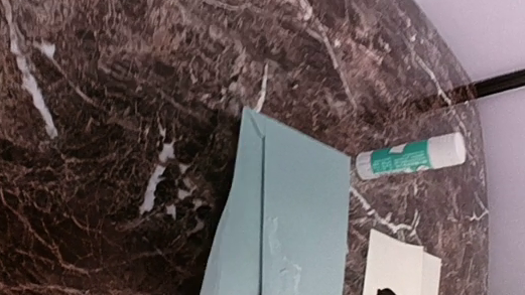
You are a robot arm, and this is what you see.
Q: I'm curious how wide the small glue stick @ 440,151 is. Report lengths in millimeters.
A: 22 mm.
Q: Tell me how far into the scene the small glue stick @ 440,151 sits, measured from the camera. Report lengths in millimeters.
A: 226 mm.
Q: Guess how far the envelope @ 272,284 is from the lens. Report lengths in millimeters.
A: 193 mm.
